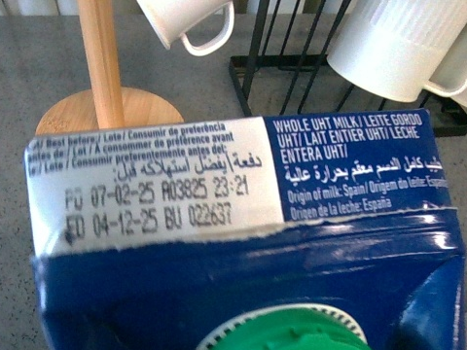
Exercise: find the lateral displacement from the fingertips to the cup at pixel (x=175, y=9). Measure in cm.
left by 2.6 centimetres
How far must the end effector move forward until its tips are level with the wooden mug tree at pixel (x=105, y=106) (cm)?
22.9 centimetres
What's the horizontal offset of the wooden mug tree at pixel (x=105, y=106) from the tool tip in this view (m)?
left by 0.085 metres
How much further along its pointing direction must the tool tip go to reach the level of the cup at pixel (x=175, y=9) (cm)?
19.0 centimetres
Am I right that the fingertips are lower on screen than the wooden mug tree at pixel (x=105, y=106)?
yes
